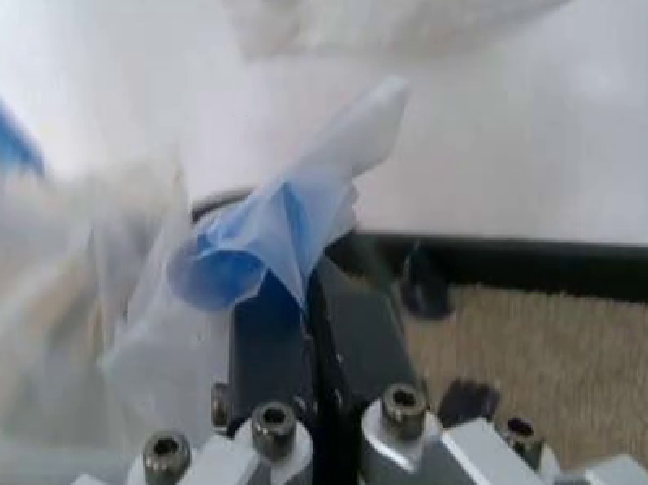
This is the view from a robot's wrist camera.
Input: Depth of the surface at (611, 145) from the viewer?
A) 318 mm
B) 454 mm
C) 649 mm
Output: B) 454 mm
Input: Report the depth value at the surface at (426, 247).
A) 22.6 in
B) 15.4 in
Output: A) 22.6 in
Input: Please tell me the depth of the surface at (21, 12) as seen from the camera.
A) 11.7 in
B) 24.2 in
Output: B) 24.2 in
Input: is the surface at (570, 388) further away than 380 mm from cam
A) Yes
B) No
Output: A) Yes
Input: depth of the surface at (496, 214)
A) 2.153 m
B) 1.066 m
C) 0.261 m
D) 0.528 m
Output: D) 0.528 m
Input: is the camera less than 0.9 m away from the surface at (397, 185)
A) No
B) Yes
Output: B) Yes
